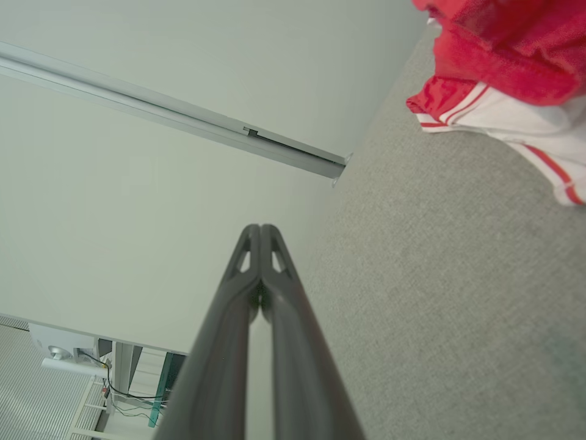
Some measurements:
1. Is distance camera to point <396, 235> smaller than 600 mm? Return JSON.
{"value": true}
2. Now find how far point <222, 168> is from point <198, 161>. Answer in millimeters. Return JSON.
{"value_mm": 62}
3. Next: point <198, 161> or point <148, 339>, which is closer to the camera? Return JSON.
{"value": "point <198, 161>"}
